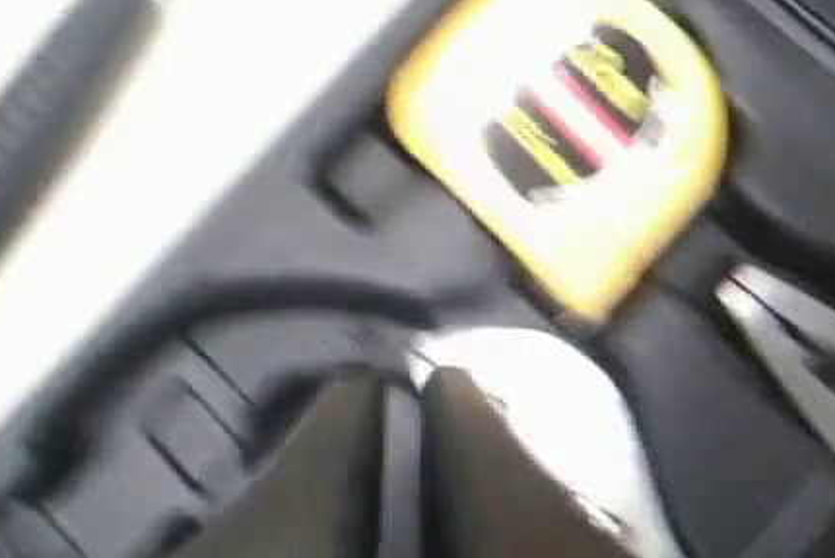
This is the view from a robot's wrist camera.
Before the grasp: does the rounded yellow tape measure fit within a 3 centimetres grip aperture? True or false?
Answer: false
